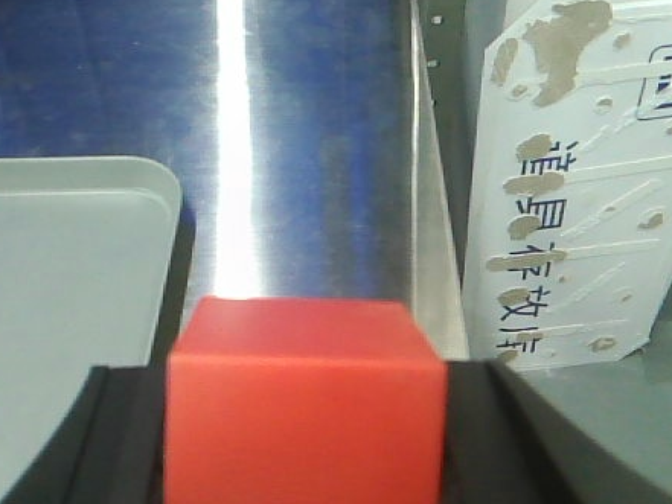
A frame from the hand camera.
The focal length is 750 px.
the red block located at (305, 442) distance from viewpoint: 8.6 centimeters
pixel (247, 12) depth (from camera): 48.9 centimeters
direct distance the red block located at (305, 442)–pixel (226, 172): 31.6 centimeters
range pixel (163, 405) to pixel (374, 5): 42.7 centimeters
